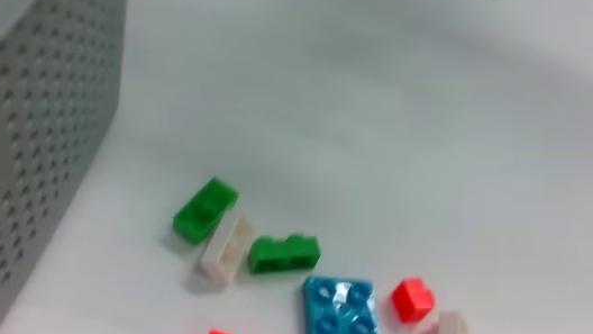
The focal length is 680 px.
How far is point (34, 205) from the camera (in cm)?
26.4
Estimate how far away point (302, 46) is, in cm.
43.0
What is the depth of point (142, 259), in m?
0.319
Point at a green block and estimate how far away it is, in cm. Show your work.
Position in the image: (200, 216)
Edge pixels: (181, 235), (230, 187)
Apparent size = √((230 - 181)² + (235 - 187)²) = 69 px
Physical size ≈ 3.4 cm
Distance from the camera = focal length · physical size / apparent size = 680 · 3.4 / 69 = 33.5 cm
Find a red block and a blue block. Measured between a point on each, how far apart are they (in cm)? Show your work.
Red block: at (412, 298), depth ≈ 31.3 cm
Blue block: at (339, 314), depth ≈ 30.6 cm
Difference in the image plane ≈ 3.4 cm
Depth difference = 31.3 - 30.6 = 0.7 cm
Total distance = √(difference in the image plane² + depth difference²) = √(3.4² + 0.7²) = 3.5 cm
